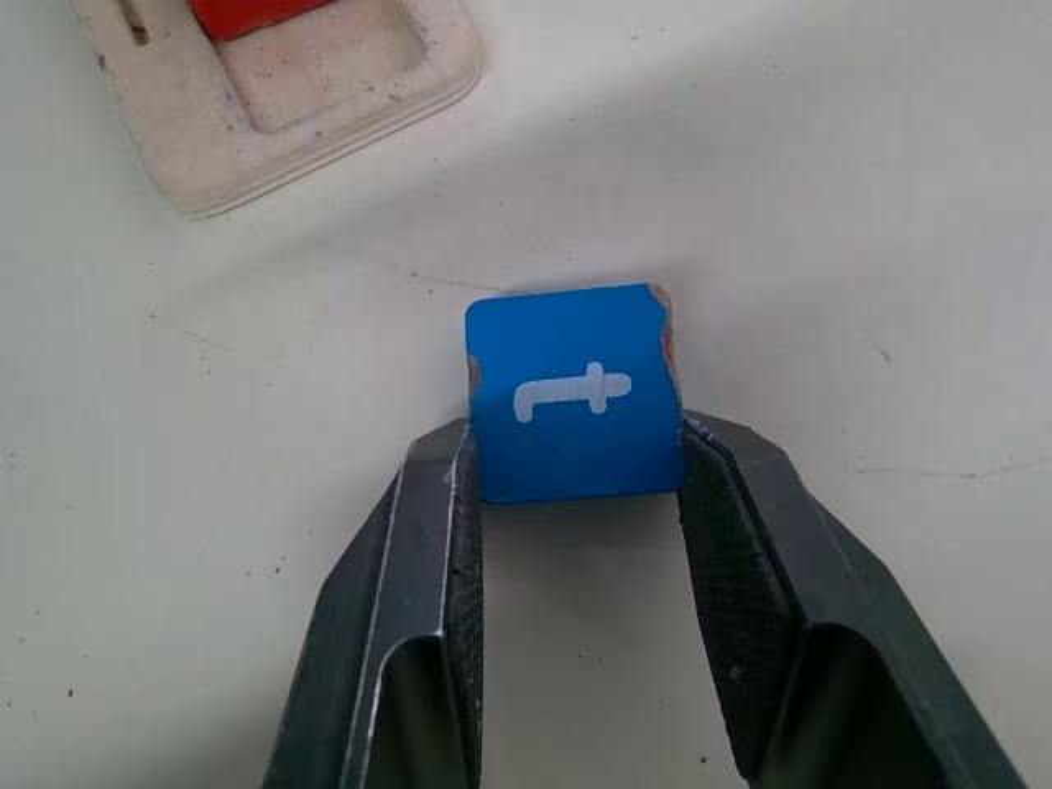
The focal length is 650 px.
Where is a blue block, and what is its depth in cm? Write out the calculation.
Pixel: (576, 393)
Opposite edges: (565, 291), (583, 497)
Size in the image = sqrt((583 - 565)**2 + (497 - 291)**2) = 207 px
True size ~ 3.2 cm
Depth = focal length * true size / size in the image = 650 * 3.2 / 207 = 10.0 cm
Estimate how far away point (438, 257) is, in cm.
11.3
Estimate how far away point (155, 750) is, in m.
0.092
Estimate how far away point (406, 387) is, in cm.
10.8
